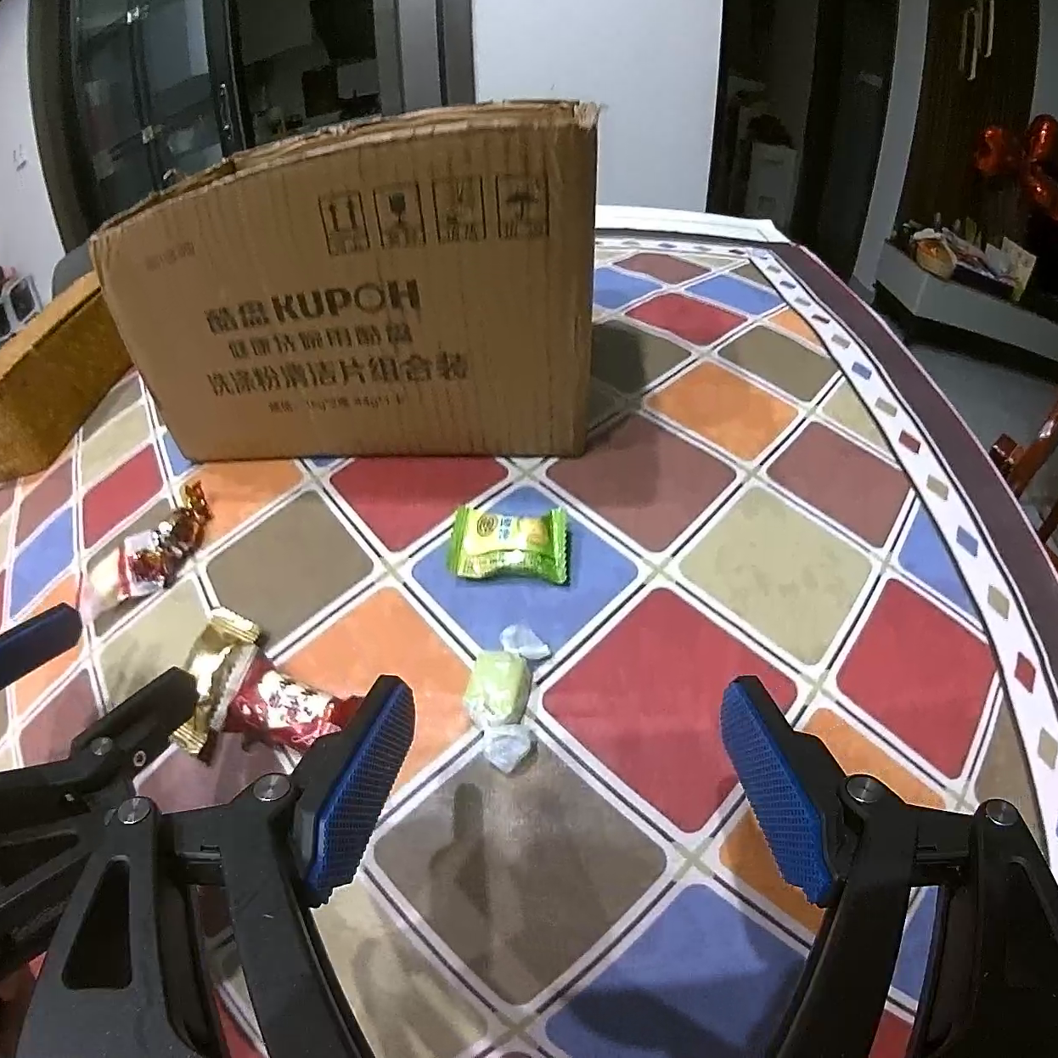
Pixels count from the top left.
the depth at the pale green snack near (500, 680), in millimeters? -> I'd say 161 mm.
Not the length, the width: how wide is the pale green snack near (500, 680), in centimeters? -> Probably around 2.0 cm.
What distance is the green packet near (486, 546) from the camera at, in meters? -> Somewhere near 0.196 m.
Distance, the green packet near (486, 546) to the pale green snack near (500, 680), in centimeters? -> The distance is about 5.6 cm.
